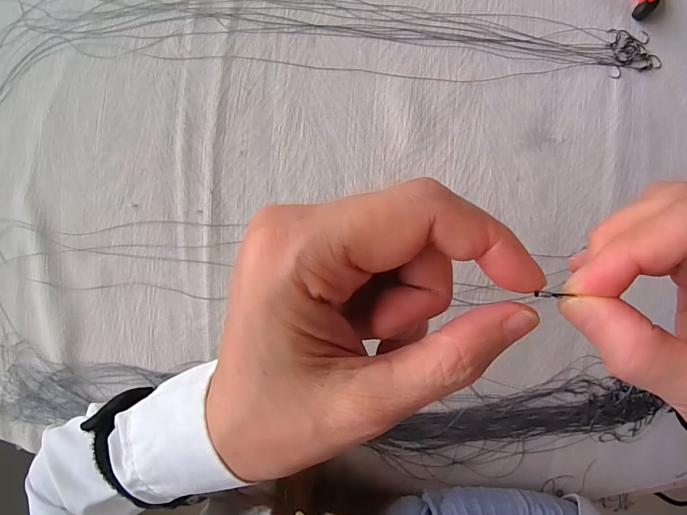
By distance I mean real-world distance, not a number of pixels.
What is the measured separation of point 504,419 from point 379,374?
0.17m

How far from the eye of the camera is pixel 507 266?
0.11 meters

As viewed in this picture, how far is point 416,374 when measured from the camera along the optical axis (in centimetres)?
11.3

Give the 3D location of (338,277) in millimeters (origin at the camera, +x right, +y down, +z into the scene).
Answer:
(-1, 5, 108)

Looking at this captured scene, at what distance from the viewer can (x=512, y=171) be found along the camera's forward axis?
23.2 centimetres

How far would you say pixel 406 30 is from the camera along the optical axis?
0.746 ft

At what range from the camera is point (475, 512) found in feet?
0.67

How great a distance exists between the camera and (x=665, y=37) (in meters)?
0.21

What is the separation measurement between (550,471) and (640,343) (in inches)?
7.99

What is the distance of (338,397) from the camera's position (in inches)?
4.53

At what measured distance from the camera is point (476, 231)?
0.11m

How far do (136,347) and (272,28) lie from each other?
0.21 meters

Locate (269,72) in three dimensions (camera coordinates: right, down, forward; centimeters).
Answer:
(-4.6, -10.3, 23.9)

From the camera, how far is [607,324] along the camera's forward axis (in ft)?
0.35

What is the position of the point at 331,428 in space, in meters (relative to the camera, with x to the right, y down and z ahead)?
(-0.004, 0.046, 0.115)
